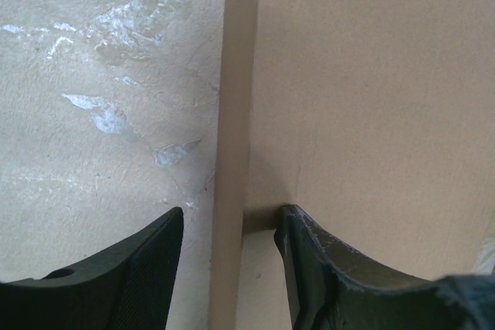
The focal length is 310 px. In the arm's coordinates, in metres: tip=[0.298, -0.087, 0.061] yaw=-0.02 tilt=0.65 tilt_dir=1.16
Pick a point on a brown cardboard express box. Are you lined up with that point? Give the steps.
Brown cardboard express box: at (387, 88)
Where the gripper would land if it went straight down: (235, 209)
Gap right in the picture ≈ 0.071 m
Gap up in the picture ≈ 0.056 m
Picture right, in the arm's axes = (cos(yaw), sin(yaw)) = (cos(-0.02), sin(-0.02)) = (1.000, -0.020)
Picture up, in the arm's axes = (-sin(yaw), cos(yaw)) = (0.020, 1.000)
Move = gap right × picture right + gap up × picture up = 0.071 × (1.000, -0.020) + 0.056 × (0.020, 1.000) = (0.072, 0.055) m
Target = tip + move = (0.298, -0.087) + (0.072, 0.055) = (0.370, -0.032) m
Length of the move = √(0.072² + 0.055²) = 0.091 m
Lined up (within 0.02 m)? 0.091 ≥ 0.02, so no
